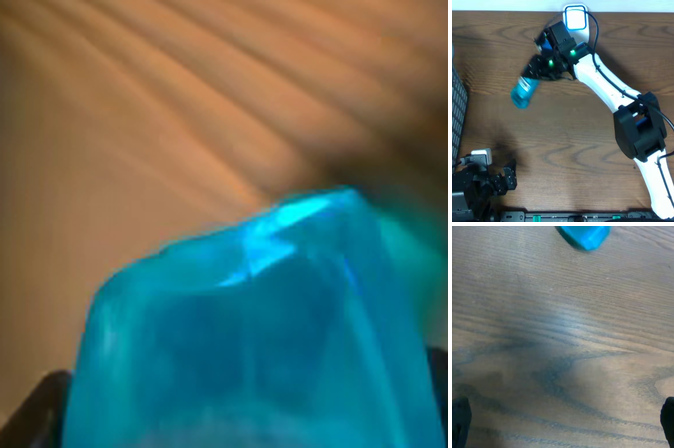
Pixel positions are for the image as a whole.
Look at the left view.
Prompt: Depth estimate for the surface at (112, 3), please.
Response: It's 0.233 metres away.

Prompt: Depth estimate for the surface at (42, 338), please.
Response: It's 0.300 metres away.

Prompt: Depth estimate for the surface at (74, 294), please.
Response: It's 0.278 metres away.

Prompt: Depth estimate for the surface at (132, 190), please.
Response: It's 0.243 metres away.

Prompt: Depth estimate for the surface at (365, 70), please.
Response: It's 0.174 metres away.

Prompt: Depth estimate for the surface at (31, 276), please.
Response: It's 0.297 metres away.

